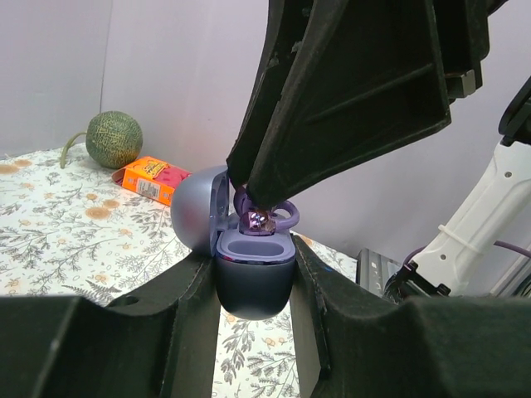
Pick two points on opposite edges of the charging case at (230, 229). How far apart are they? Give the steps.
Actual span ≈ 5.3 cm
Edge pixels: (193, 173), (282, 309)
Apparent span = √((282 - 193)² + (309 - 173)²) = 163 px
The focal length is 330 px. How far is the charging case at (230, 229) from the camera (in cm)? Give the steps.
Distance from the camera = focal length · actual span / apparent span = 330 · 5.3 / 163 = 10.7 cm
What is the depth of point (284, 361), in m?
0.419
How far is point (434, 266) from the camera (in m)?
0.421
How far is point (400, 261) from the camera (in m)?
0.746
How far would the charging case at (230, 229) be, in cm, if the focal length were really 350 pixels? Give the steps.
Distance from the camera = focal length · actual span / apparent span = 350 · 5.3 / 163 = 11.4 cm
